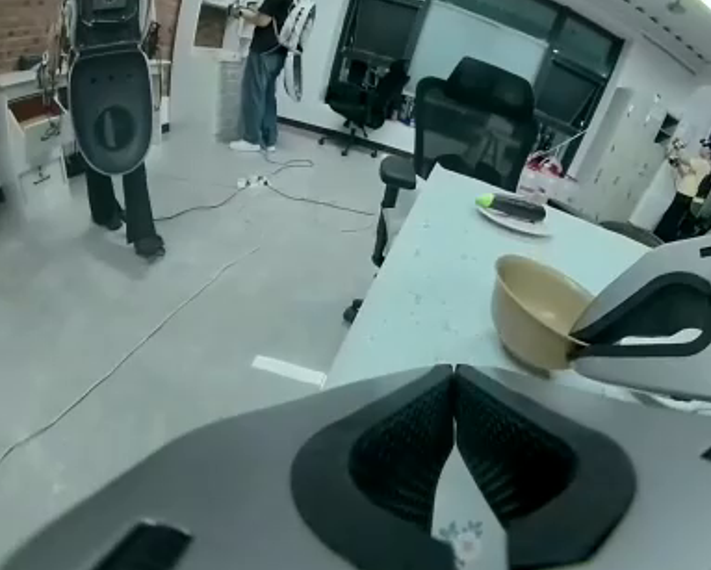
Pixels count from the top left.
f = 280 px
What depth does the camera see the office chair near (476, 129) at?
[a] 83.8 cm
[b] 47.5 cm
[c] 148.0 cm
[a] 83.8 cm
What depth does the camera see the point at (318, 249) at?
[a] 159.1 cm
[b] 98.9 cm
[a] 159.1 cm
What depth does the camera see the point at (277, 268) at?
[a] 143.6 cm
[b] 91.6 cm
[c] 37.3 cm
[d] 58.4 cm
[a] 143.6 cm
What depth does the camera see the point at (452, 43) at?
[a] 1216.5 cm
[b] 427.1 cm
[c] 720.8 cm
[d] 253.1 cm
[d] 253.1 cm
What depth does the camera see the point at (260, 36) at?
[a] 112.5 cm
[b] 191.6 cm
[b] 191.6 cm
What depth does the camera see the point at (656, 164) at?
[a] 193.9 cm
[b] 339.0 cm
[a] 193.9 cm
